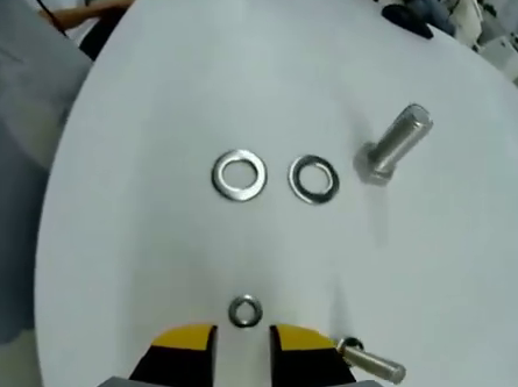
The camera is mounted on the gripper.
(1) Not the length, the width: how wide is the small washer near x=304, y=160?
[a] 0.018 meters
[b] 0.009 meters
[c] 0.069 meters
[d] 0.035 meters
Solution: [d]
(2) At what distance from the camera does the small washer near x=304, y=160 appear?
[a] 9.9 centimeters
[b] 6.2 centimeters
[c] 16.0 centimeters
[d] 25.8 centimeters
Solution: [c]
